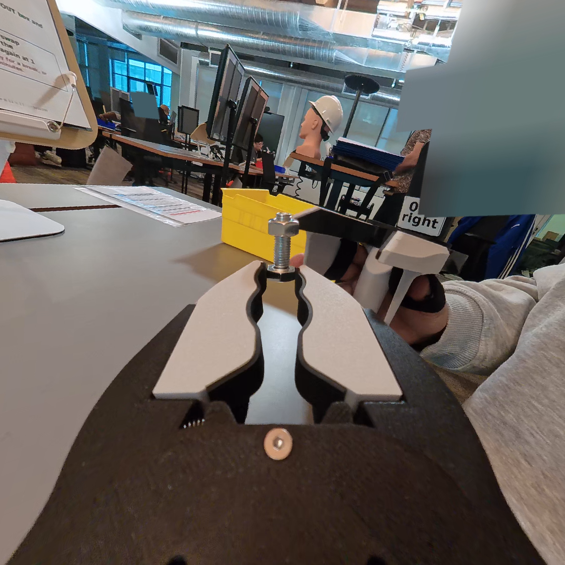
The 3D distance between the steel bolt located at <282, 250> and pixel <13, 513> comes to 18 cm.
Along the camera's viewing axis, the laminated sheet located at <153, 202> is 62 cm out.
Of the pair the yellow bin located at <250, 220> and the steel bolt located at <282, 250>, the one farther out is the yellow bin.
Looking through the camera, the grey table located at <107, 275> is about 29 cm away.
